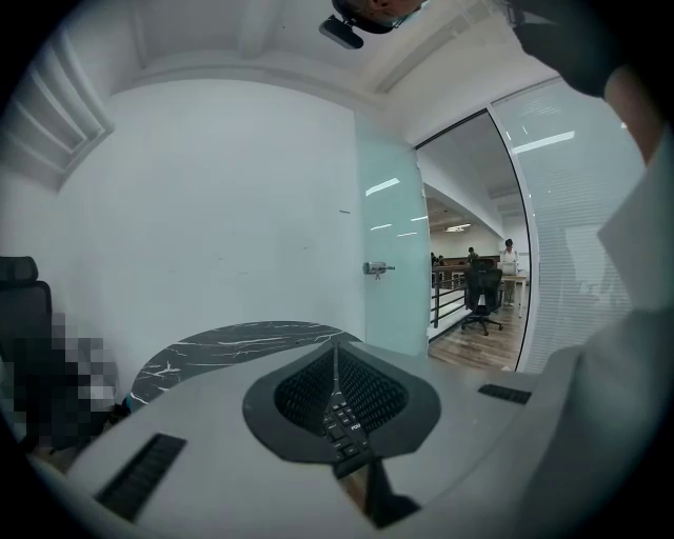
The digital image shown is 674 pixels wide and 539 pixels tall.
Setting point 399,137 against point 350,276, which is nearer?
point 350,276

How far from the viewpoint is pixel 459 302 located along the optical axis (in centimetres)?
268.4

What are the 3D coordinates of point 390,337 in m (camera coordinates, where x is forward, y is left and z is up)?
(1.185, -0.443, -0.579)

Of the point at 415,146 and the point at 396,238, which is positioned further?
the point at 415,146

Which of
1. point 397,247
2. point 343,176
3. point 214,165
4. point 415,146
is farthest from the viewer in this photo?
point 415,146

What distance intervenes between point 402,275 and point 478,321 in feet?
6.804

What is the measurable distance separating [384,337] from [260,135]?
1.722 metres

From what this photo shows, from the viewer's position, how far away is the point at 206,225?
717 mm

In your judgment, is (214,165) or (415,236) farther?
(415,236)

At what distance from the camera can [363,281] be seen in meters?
1.079

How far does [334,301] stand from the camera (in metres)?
1.036

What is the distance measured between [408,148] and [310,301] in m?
1.857

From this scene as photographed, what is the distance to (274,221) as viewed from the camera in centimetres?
88.6

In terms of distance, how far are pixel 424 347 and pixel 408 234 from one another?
1168 millimetres

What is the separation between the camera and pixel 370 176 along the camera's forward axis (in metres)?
1.198

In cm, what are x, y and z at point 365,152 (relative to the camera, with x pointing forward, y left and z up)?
(119.1, -26.5, 98.4)

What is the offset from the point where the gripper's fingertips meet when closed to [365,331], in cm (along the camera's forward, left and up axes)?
(101.6, -22.1, -43.4)

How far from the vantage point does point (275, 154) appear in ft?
2.873

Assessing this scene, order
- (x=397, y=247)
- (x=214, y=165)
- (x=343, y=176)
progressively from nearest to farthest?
(x=214, y=165)
(x=343, y=176)
(x=397, y=247)

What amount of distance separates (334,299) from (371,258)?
0.414m

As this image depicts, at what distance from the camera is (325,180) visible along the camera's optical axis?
103.4cm

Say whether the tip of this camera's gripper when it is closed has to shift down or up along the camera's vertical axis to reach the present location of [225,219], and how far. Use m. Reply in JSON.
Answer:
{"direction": "up", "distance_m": 0.311}

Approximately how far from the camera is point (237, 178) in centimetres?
78.2

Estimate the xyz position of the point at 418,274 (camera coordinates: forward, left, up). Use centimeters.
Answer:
(137.5, -77.2, -7.7)

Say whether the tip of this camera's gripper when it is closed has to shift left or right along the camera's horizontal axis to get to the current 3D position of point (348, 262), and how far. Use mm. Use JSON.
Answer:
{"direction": "right", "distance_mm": 80}

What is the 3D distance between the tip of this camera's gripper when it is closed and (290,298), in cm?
86.5

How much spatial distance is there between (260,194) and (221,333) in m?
0.788
